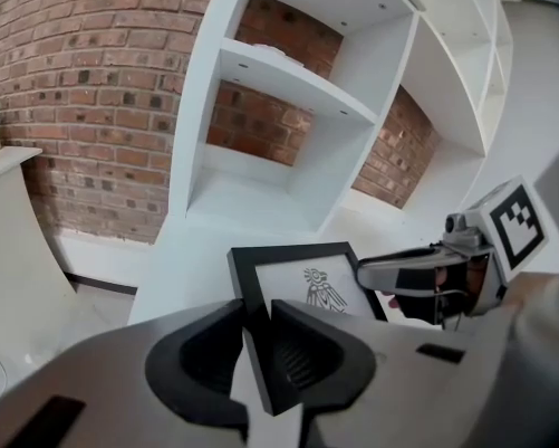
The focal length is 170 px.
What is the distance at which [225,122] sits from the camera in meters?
0.43

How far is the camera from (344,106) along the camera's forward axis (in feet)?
0.75

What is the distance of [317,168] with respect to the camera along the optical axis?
0.38 m

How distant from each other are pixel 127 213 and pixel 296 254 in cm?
68.0

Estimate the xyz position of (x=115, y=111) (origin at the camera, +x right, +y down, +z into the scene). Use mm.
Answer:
(-465, -329, 289)

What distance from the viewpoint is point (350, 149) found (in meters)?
0.29

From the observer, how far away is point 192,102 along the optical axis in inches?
6.18

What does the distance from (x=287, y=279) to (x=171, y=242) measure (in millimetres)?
166

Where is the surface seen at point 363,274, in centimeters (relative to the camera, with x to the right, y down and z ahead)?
(8.5, 5.0, 16.2)

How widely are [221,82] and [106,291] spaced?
99.9cm

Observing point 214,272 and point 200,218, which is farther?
point 200,218

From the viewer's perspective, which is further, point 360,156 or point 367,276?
point 360,156

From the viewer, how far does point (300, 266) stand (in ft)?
0.48

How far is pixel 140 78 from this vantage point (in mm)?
270

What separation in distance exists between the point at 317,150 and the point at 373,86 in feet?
0.61

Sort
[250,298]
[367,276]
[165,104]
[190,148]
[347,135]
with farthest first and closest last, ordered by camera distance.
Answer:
[165,104], [347,135], [190,148], [367,276], [250,298]

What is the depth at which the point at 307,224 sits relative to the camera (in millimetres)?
378

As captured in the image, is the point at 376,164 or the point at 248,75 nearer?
the point at 248,75

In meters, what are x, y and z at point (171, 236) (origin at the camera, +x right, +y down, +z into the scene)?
(-0.151, 0.019, 0.208)

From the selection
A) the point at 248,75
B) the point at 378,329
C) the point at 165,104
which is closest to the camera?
the point at 378,329

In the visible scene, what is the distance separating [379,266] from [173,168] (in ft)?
0.90

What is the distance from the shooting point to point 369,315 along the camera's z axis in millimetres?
153

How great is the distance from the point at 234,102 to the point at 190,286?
1.604ft
